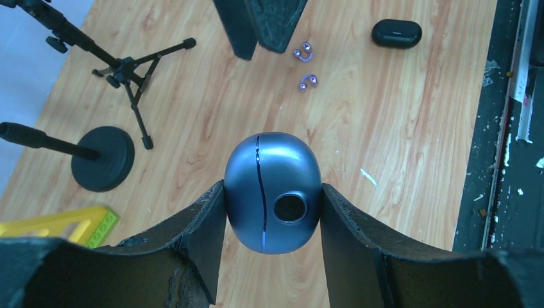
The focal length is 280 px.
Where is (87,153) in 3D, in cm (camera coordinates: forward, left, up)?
(41.9, 28.9, 0.5)

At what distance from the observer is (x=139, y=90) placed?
1.479ft

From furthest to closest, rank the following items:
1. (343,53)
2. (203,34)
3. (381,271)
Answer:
1. (203,34)
2. (343,53)
3. (381,271)

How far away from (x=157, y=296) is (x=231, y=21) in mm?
185

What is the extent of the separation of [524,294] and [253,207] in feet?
0.346

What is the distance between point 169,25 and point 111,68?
0.491ft

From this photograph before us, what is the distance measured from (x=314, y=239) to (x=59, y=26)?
1.312 ft

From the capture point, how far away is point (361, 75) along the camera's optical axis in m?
0.401

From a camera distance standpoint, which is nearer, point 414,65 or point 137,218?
point 414,65

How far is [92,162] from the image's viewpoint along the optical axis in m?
0.440

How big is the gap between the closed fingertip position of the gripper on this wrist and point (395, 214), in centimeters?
25.7

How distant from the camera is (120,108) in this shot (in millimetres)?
476

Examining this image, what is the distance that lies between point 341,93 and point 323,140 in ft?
0.245

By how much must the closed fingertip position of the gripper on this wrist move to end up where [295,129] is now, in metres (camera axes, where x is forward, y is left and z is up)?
(0.254, -0.028, 0.057)

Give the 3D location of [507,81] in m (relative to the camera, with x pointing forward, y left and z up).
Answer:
(0.364, -0.306, 0.099)

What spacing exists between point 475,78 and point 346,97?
17.0 centimetres

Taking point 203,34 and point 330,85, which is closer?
point 330,85

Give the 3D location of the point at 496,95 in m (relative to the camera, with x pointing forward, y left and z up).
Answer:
(0.363, -0.291, 0.080)

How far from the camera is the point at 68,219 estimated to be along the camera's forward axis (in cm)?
36.7

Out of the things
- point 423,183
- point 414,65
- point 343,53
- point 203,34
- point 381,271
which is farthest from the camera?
point 203,34

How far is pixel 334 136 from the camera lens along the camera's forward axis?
1.274 feet

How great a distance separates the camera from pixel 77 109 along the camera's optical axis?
49.6 centimetres

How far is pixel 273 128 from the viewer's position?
41.0cm

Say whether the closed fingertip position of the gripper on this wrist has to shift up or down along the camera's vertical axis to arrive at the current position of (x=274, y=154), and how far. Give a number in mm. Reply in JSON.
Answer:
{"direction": "up", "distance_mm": 18}

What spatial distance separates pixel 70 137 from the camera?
0.484 meters

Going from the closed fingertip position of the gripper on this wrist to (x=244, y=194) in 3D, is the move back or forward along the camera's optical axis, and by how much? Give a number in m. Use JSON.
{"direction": "back", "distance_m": 0.020}

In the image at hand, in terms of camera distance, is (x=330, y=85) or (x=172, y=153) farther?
(x=172, y=153)
